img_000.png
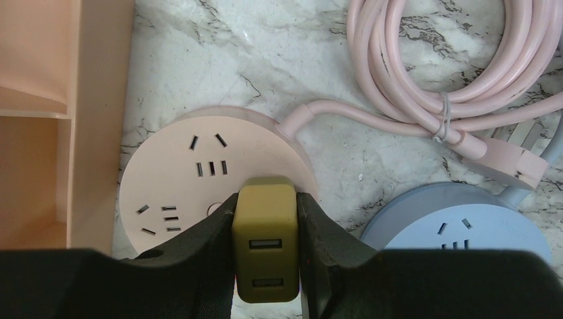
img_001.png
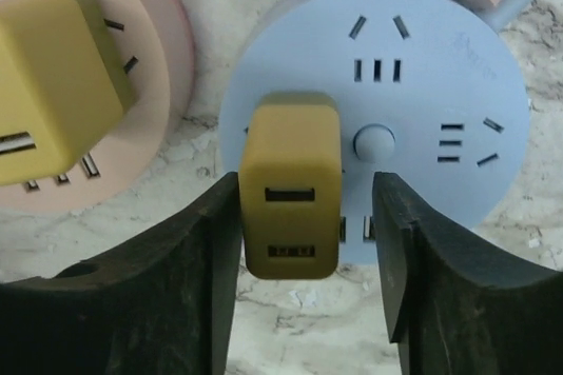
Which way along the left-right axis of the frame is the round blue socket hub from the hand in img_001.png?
Right
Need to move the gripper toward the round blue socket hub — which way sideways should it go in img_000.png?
Right
